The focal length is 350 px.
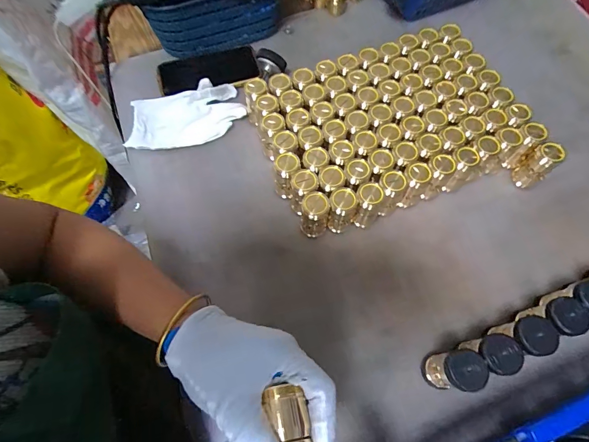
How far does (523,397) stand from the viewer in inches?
14.17

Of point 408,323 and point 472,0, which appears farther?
point 472,0

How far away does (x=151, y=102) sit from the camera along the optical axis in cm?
50.3

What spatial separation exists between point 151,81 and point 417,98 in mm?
405

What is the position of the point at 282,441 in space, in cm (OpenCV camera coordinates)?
(-0.7, 12.6, 20.2)

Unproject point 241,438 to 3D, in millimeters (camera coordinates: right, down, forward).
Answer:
(-30, 121, 196)

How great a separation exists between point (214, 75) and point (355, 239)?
365 millimetres

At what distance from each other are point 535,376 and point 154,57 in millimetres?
664

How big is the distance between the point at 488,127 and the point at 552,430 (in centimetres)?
32.6

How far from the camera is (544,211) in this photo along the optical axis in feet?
1.49

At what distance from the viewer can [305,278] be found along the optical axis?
419mm

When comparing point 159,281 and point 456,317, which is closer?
point 159,281

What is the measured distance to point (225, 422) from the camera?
0.20m

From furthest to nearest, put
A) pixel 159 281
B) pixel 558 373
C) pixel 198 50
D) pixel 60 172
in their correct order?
1. pixel 60 172
2. pixel 198 50
3. pixel 558 373
4. pixel 159 281

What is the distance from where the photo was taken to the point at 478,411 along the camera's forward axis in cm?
35.6

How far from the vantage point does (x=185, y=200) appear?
0.46 m

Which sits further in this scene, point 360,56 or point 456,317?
point 360,56

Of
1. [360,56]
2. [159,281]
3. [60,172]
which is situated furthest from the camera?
[60,172]

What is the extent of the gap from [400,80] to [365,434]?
0.42 meters

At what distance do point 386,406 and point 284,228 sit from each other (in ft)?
0.75

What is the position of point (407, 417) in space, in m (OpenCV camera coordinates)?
(0.114, 0.199, 0.354)

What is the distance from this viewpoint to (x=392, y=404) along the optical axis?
1.177 ft

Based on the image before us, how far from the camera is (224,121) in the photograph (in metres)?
0.50
